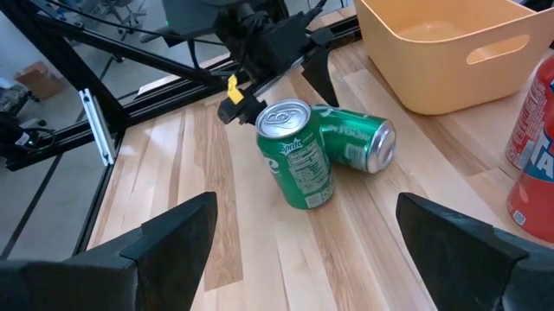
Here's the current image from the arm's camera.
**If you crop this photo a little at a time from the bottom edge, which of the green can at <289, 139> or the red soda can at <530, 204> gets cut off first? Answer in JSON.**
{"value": "the red soda can"}

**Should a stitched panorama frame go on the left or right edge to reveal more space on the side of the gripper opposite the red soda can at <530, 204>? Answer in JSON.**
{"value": "left"}

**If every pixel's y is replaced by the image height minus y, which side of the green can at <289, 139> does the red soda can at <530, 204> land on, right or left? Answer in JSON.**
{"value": "right"}

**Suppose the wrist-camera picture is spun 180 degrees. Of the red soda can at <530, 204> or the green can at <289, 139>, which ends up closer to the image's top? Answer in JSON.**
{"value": "the red soda can"}

